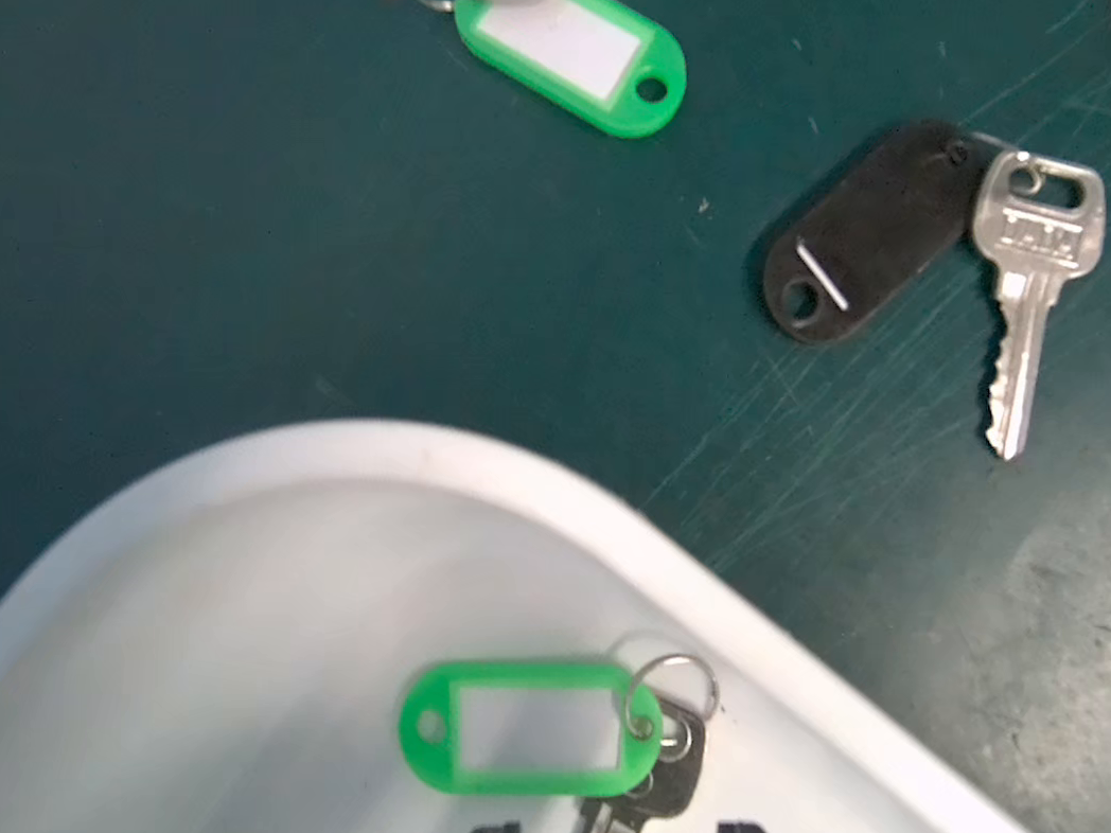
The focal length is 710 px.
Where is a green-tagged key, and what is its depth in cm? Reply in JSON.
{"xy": [519, 727], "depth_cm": 12.4}
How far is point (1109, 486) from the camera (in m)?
0.131
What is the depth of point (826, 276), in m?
0.130
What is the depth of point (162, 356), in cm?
13.8
